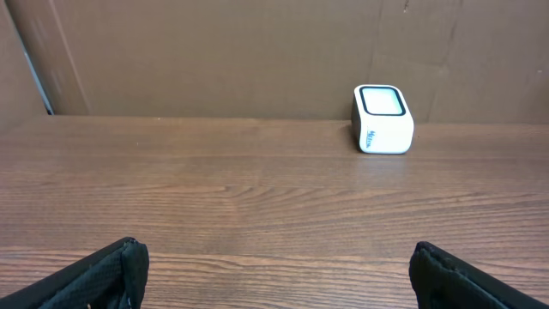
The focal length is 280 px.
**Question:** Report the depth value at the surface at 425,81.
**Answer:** roughly 58.1 centimeters

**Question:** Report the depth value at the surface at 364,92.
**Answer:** roughly 52.4 centimeters

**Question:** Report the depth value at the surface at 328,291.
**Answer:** roughly 26.7 centimeters

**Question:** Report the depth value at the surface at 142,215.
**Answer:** roughly 35.4 centimeters

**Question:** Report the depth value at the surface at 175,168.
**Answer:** roughly 45.0 centimeters

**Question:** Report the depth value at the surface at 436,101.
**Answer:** roughly 60.1 centimeters

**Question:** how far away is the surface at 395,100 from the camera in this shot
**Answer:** roughly 50.6 centimeters

